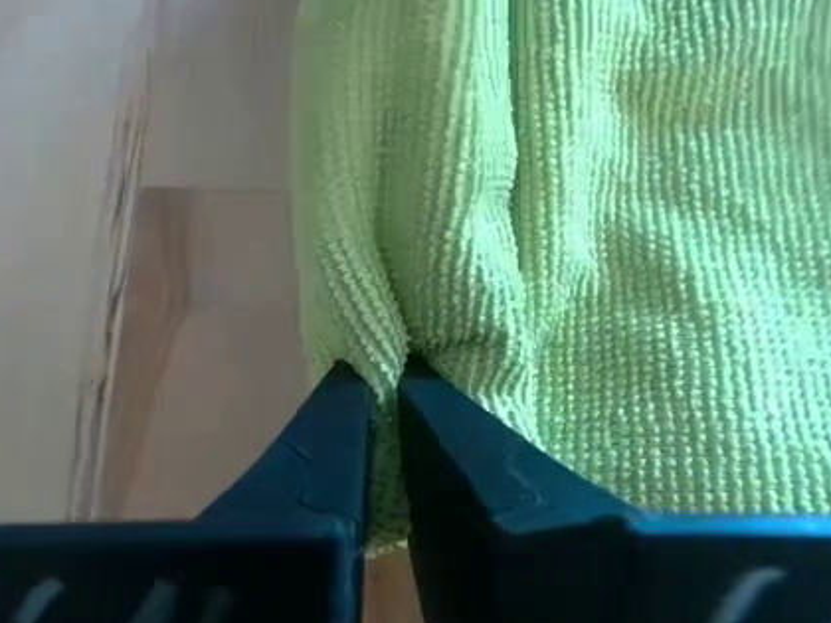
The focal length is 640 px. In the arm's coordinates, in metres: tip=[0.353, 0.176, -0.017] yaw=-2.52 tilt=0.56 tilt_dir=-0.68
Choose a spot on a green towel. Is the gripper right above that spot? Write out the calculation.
Green towel: at (622, 105)
Where the gripper would land: (386, 388)
Offset right in the image: about 0.044 m
Offset up in the image: about 0.051 m
Image right, in the arm's axes = (cos(yaw), sin(yaw)) = (cos(-2.52), sin(-2.52)) = (-0.813, -0.582)
Image up, in the arm's axes = (-sin(yaw), cos(yaw)) = (0.582, -0.813)
Move = offset right * image right + offset up * image up = 0.044 * (-0.813, -0.582) + 0.051 * (0.582, -0.813) = (-0.006, -0.067) m
Target = tip + move = (0.353, 0.176) + (-0.006, -0.067) = (0.347, 0.109) m
Distance to move = sqrt((-0.006)^2 + (-0.067)^2) = 0.067 m
Lined up (within 0.02 m)? 0.067 >= 0.02, so no
